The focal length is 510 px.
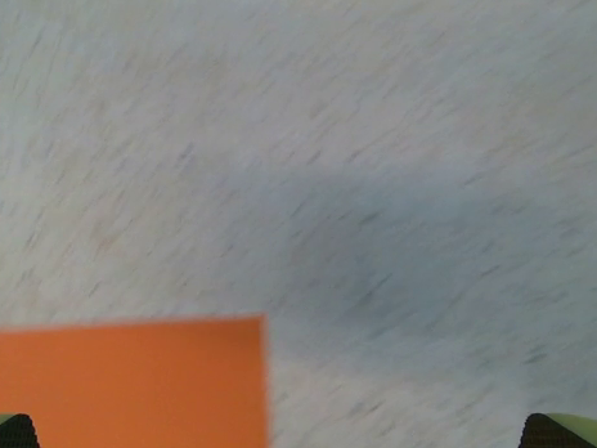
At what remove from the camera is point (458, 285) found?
0.25 metres

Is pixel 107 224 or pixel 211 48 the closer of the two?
pixel 107 224

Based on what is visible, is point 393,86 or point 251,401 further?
point 393,86

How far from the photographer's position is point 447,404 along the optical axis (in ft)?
0.74

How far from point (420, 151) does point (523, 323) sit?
10.5 centimetres

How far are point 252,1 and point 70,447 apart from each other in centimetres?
28.2

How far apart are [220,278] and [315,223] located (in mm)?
57

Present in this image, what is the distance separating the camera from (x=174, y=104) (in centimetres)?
29.9

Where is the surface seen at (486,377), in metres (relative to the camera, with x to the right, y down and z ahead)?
(0.087, 0.071, 0.232)

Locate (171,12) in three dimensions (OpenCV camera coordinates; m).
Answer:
(-0.083, -0.138, 0.331)

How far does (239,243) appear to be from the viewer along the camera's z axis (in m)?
0.26

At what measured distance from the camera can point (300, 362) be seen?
0.23 meters

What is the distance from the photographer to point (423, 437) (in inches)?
8.69

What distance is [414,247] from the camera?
260 mm

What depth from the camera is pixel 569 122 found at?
0.29 m

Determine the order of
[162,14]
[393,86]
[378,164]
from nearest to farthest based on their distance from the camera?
[378,164] < [393,86] < [162,14]

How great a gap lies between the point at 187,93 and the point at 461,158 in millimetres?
163

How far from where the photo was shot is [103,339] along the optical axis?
240 mm

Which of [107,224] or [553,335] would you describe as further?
[107,224]

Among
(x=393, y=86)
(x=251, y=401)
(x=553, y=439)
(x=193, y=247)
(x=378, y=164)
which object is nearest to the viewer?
(x=553, y=439)

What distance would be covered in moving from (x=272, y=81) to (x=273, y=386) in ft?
0.58

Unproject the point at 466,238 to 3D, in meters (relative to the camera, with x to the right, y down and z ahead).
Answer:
(0.086, 0.008, 0.262)
